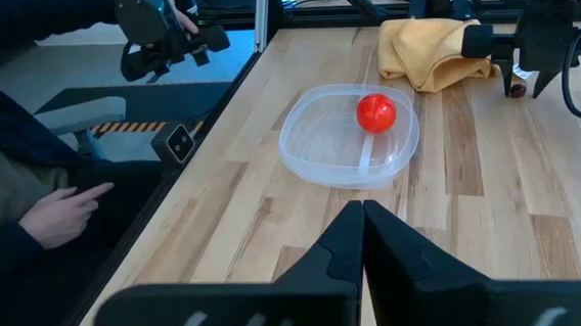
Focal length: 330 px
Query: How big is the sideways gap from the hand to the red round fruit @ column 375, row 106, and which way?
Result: Right by 0.05 meters
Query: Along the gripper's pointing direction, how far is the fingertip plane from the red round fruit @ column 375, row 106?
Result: 0.36 meters
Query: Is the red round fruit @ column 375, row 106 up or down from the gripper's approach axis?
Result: Down
